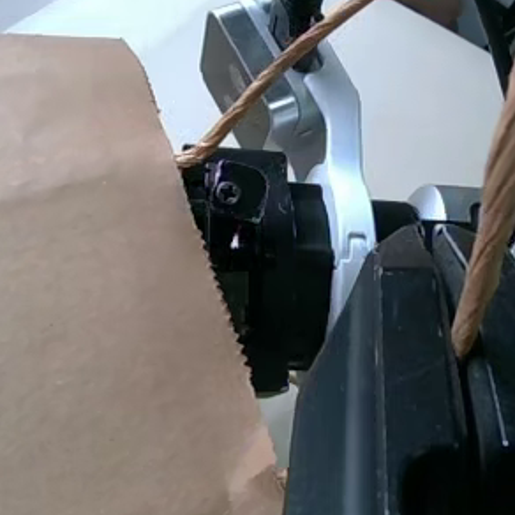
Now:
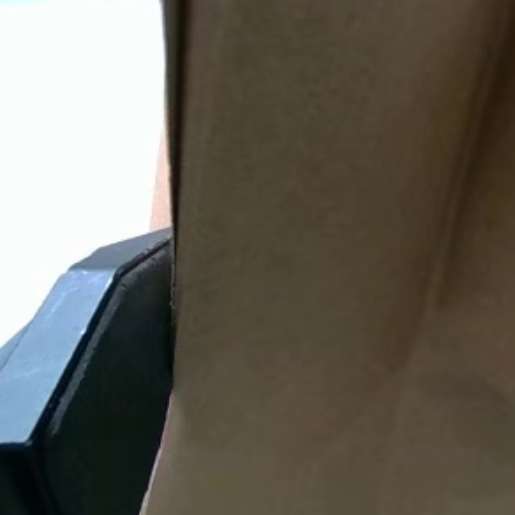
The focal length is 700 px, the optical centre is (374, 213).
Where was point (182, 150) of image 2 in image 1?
moved
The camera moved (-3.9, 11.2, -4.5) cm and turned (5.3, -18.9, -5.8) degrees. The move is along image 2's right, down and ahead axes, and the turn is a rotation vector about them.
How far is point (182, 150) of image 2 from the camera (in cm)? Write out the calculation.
Match in image 1: it moved, so can't triangulate
Depth by eye: about 7.2 cm
